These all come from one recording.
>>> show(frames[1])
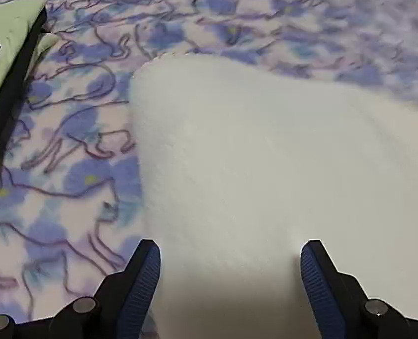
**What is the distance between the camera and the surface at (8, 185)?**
229 mm.

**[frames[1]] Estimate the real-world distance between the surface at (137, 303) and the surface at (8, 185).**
215 mm.

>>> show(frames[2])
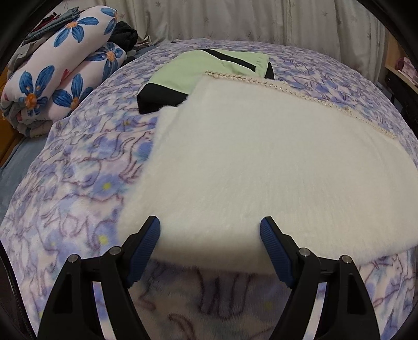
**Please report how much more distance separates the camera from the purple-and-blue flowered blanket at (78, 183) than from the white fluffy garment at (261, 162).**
32 mm.

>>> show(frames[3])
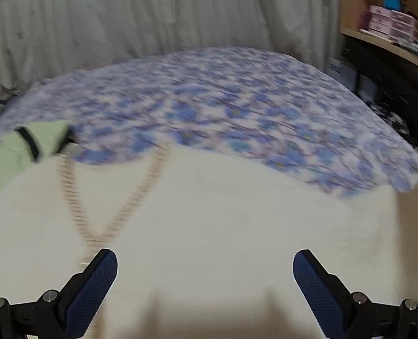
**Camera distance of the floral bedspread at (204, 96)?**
518 mm.

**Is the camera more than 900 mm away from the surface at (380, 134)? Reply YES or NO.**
NO.

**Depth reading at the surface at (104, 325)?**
146 mm.

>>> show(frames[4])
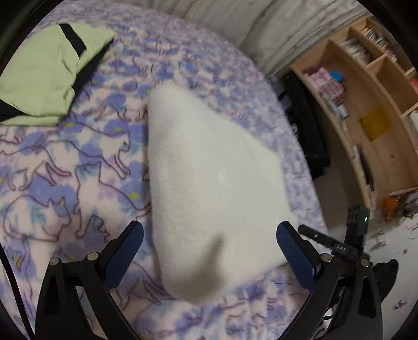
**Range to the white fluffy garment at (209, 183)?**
191 mm.

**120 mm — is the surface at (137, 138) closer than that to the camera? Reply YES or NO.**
NO.

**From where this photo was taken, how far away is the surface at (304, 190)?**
538 mm.

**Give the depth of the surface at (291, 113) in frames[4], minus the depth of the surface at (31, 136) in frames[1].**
751 mm.

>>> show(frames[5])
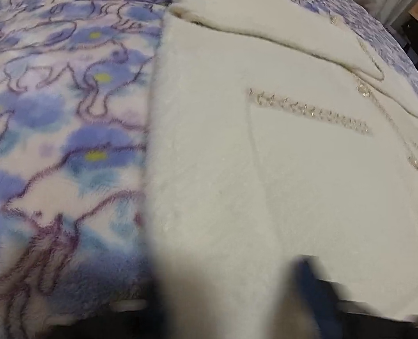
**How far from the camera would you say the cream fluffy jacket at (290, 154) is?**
162 mm.

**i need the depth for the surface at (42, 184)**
106 mm.

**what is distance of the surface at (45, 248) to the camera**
90 mm.

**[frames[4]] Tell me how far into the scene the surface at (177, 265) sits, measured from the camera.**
150 mm.

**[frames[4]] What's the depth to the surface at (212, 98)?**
405 mm.

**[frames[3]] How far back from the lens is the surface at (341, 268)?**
180 mm.

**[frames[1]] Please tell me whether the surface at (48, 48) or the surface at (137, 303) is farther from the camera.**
The surface at (48, 48).

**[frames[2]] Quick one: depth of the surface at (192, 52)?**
386 mm.

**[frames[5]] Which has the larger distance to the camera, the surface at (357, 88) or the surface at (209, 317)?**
The surface at (357, 88).

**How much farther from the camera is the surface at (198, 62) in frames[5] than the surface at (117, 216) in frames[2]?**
35 mm.

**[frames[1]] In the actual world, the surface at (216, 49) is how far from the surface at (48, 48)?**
216 mm.

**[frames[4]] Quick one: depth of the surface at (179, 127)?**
193 mm.

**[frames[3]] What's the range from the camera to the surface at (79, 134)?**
417 mm.

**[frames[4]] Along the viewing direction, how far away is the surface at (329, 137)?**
916 mm.

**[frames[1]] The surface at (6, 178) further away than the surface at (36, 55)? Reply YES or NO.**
NO.

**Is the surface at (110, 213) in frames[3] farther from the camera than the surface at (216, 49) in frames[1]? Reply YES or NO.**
NO.

